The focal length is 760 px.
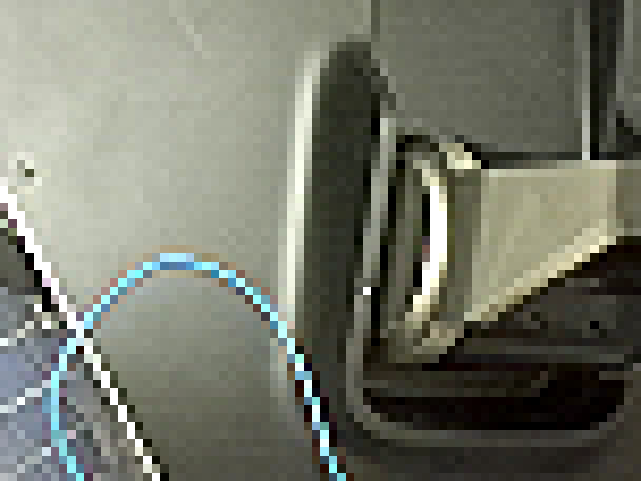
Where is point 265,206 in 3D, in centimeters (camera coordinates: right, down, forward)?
(-3.0, -1.8, 42.1)

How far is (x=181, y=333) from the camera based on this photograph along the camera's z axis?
397 mm

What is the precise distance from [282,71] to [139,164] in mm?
96

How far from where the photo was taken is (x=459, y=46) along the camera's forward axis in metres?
0.512

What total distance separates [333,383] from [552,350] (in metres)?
0.124

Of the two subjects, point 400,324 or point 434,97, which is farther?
point 434,97

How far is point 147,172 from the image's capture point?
40.3 centimetres

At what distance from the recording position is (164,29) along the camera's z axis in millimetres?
413

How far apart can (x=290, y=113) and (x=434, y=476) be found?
233mm

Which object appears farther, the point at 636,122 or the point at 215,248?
the point at 636,122

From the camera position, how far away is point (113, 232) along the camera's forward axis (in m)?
0.393

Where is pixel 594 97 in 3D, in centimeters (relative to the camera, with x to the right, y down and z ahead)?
(19.3, -10.0, 53.6)

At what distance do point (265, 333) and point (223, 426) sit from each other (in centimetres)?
5.5

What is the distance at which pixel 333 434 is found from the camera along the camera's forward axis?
0.425m

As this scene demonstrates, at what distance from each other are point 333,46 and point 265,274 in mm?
137

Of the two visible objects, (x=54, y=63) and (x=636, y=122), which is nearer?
(x=54, y=63)

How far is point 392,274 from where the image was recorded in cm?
40.6

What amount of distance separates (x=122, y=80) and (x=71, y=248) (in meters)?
0.091

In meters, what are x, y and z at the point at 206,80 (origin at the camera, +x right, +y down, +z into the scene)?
(-0.060, -0.085, 0.419)

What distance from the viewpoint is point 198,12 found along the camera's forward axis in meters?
0.421

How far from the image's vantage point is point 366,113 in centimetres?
42.5
